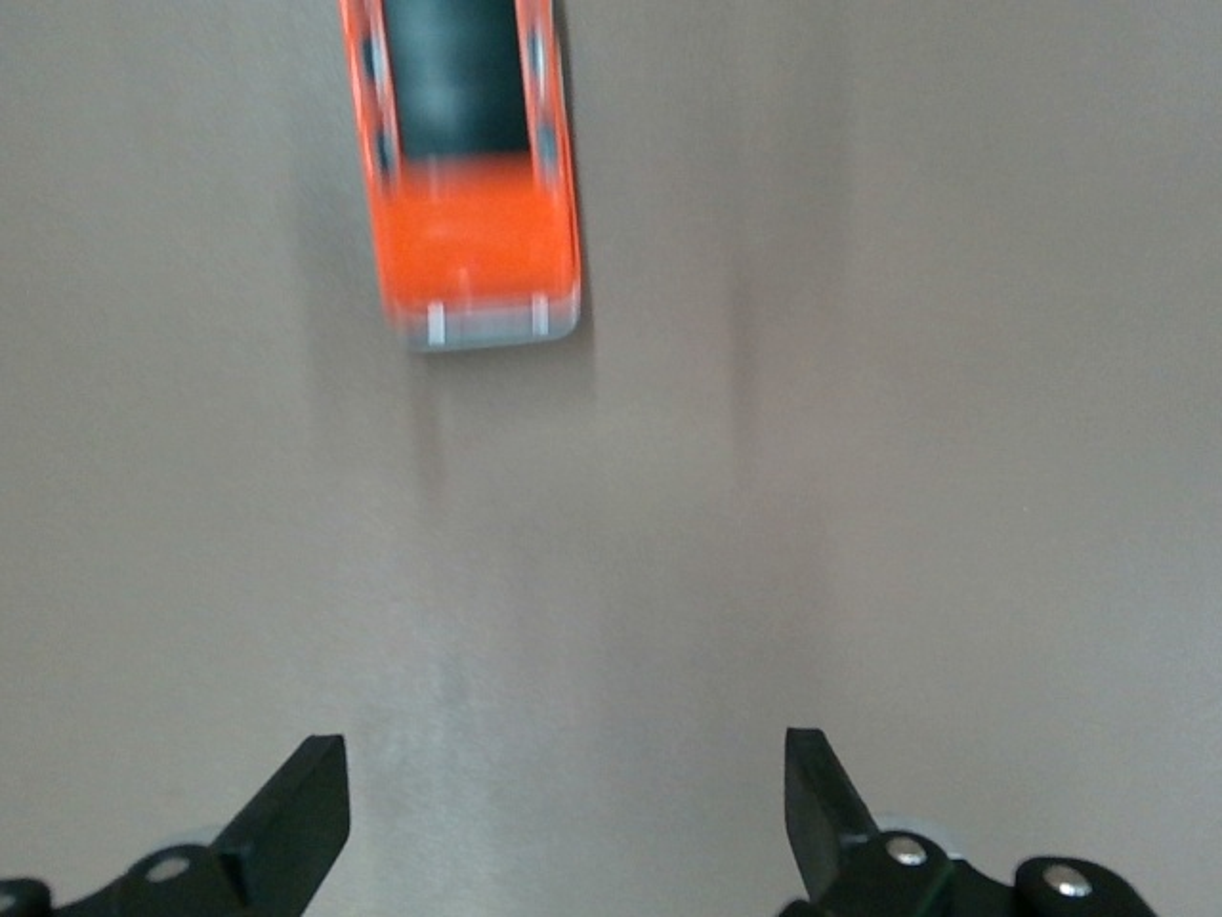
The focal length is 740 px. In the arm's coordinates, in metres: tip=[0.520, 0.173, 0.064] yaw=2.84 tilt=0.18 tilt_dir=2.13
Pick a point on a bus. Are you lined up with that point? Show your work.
Bus: pixel (464, 182)
Going straight down, the gripper lands at: (553, 621)
Offset right in the picture ≈ -0.018 m
Offset up in the picture ≈ 0.126 m
Picture right, in the arm's axes = (cos(yaw), sin(yaw)) = (cos(2.84), sin(2.84)) = (-0.955, 0.297)
Picture up, in the arm's axes = (-sin(yaw), cos(yaw)) = (-0.297, -0.955)
Move = offset right × picture right + offset up × picture up = -0.018 × (-0.955, 0.297) + 0.126 × (-0.297, -0.955) = (-0.020, -0.126) m
Target = tip + move = (0.520, 0.173) + (-0.020, -0.126) = (0.500, 0.047) m
Length of the move = √((-0.020)² + (-0.126)²) = 0.128 m
Lined up (within 0.02 m)? 0.128 ≥ 0.02, so no
